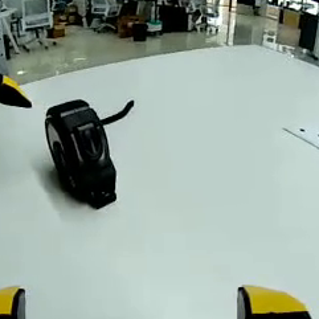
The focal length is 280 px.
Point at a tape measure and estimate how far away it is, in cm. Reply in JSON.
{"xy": [82, 151], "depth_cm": 25.5}
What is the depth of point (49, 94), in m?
0.522
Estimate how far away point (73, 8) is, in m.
5.033
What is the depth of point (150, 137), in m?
0.385
